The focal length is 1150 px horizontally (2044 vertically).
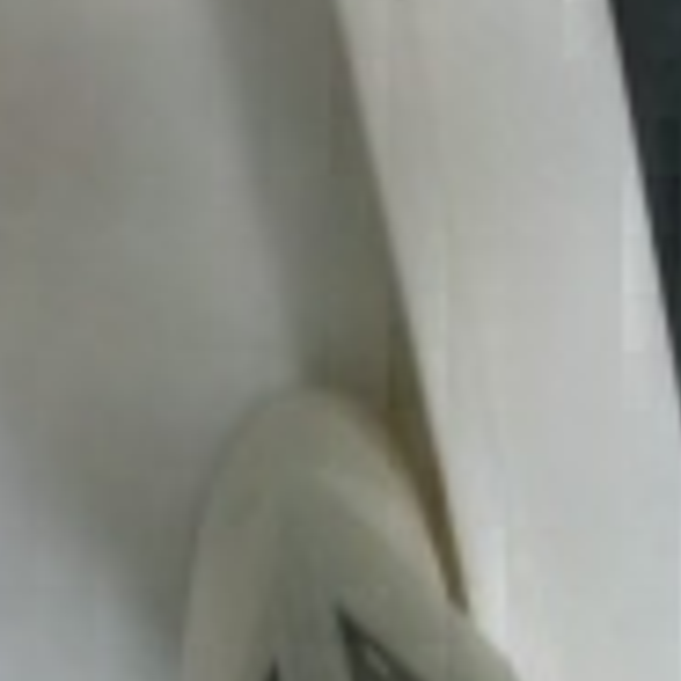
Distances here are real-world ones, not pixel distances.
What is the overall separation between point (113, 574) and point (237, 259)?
0.030m

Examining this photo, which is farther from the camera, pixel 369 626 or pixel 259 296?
pixel 259 296

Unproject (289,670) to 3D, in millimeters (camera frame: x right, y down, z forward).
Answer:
(-4, 14, 84)

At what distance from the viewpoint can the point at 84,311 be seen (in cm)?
15.3

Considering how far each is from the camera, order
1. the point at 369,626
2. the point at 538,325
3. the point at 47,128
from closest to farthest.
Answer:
the point at 369,626
the point at 538,325
the point at 47,128

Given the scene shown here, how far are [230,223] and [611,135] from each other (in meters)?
0.051

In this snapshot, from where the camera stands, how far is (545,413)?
131 millimetres

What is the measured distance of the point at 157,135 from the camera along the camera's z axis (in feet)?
0.496

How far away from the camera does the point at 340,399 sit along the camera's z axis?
154mm

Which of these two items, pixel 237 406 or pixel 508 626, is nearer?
pixel 508 626

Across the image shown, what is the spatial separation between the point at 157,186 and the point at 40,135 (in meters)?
0.015

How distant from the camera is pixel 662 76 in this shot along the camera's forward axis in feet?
0.515

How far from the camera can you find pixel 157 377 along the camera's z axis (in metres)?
0.155

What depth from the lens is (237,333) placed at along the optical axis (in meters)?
0.154

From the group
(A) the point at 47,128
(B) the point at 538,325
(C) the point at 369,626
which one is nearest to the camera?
(C) the point at 369,626

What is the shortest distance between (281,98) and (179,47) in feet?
0.044

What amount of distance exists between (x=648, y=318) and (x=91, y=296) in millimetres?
71

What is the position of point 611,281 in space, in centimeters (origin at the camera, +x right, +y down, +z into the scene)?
(3.0, -0.4, 13.0)

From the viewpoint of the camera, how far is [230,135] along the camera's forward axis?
0.152 m

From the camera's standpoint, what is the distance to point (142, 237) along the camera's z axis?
0.153m

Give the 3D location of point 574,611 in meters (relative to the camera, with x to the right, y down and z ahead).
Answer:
(0.027, 0.018, 0.134)

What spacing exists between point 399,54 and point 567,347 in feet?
0.087

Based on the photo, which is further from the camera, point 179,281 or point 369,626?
point 179,281
